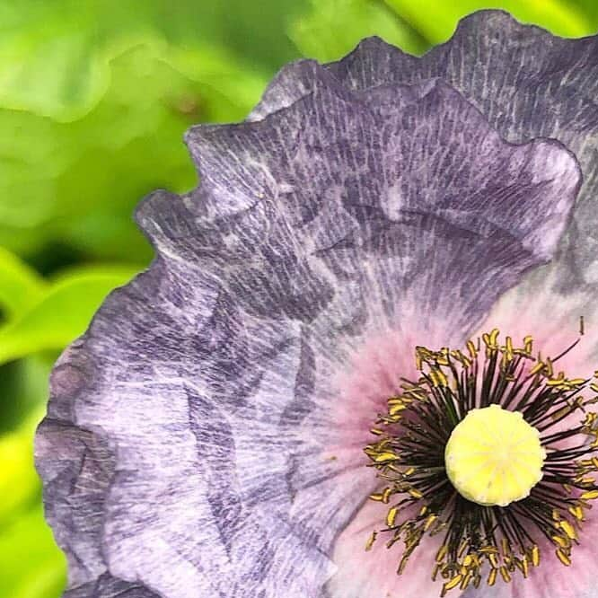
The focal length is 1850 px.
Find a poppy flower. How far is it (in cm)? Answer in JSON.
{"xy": [498, 473], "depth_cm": 15.1}
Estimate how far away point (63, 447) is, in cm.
13.7
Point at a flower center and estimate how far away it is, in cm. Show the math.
Pixel: (489, 460)
Opposite edges: (399, 572), (567, 349)
Span in the image = sqrt((567 - 399)**2 + (572 - 349)**2) = 279 px
Physical span ~ 2.4 cm
Distance from the camera = focal length * physical span / span in the image = 1850 * 2.4 / 279 = 15.9 cm
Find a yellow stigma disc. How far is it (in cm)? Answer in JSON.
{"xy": [494, 456], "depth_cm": 15.1}
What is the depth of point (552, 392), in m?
0.156
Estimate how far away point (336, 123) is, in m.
0.135
